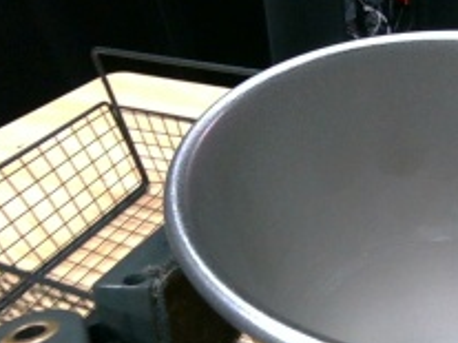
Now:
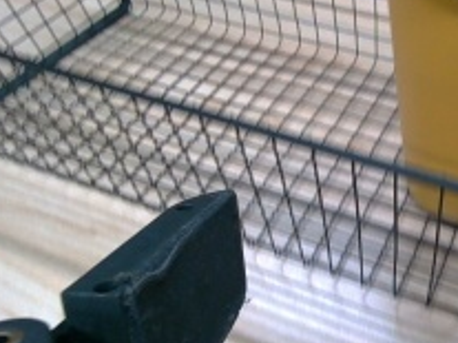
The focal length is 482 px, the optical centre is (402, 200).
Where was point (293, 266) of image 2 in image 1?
out of view
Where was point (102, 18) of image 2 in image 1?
[125, 200]
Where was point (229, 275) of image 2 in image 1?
on the gripper
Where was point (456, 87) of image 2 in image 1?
hidden
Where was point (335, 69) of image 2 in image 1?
hidden
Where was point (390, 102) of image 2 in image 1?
hidden
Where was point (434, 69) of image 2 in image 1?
hidden
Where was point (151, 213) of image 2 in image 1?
out of view
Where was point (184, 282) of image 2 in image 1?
on the gripper
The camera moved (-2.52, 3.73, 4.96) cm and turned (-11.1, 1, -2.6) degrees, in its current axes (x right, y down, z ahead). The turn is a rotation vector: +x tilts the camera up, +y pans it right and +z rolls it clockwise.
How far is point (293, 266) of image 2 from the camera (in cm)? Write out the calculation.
Same point in image 1: out of view, so can't triangulate
Depth by eye ≈ 20.0 cm
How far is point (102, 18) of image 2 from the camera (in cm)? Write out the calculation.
Same point in image 1: (125, 200)
Lens distortion: small
Corrected for the turn = (125, 200) rotated by (11.1, -1, 2.6) degrees = (110, 92)
Shift in y = 92 - 18 = 74 px
Pixels from centre = 92 - 200 = -108 px
Depth = (focal length × move down - pixels from centre × move ahead) / shift = (482 × 3.73 - (-108) × 4.96) / 74 = (1797.86 - (-535.68)) / 74 = 2333.54 / 74 = 31.5 cm
